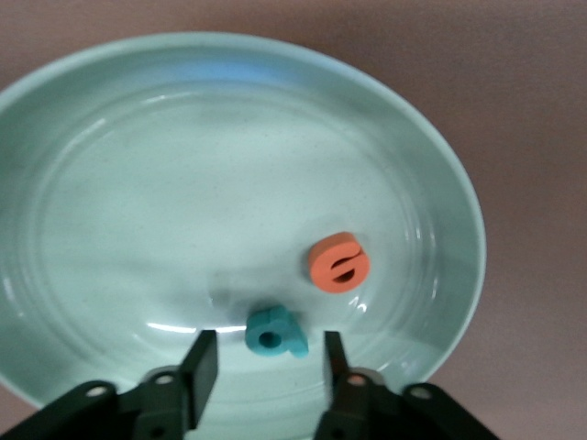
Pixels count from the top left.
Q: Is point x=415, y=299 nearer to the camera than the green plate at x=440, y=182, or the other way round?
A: The green plate at x=440, y=182.
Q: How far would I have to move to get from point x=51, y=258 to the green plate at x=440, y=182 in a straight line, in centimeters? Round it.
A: 15 centimeters.
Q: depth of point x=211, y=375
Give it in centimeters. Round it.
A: 15 centimeters.
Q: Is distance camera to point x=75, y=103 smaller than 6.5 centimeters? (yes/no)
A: No.
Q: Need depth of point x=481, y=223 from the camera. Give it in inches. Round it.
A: 5 inches.
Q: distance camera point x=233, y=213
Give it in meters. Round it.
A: 0.14 meters.
